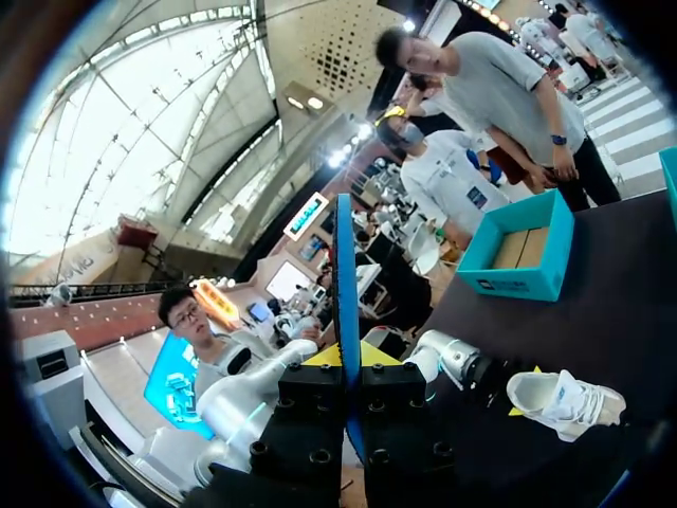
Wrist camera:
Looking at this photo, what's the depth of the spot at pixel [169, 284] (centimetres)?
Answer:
452.0 centimetres.
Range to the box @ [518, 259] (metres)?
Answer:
0.627 metres.
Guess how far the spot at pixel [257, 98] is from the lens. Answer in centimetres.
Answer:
435.3 centimetres.
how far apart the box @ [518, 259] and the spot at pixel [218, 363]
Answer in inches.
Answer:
46.1 inches.
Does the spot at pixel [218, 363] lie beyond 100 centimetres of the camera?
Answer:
No.
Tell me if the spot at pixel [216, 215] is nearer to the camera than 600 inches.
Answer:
Yes.
